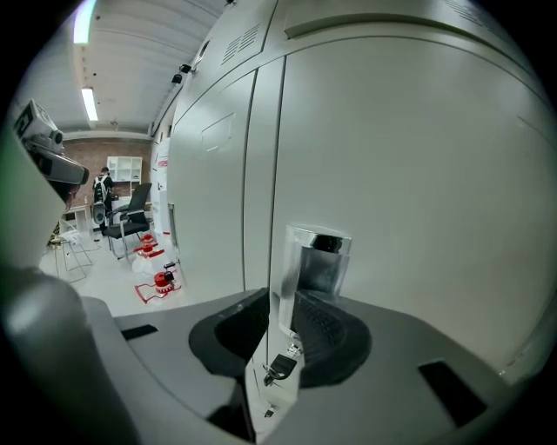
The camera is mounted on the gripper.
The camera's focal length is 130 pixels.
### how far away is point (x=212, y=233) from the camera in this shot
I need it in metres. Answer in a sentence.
Measured from the camera, point (x=212, y=233) is 0.149 m away.

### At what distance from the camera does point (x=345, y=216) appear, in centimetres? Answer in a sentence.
Point (x=345, y=216) lies at roughly 6.9 cm from the camera.

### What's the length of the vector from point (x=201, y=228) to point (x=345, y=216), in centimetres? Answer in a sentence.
From point (x=201, y=228) to point (x=345, y=216) it is 17.3 cm.

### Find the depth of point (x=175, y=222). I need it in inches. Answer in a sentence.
Point (x=175, y=222) has a depth from the camera of 9.0 in.

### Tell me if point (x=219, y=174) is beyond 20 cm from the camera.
no

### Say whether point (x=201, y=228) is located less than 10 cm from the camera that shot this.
no

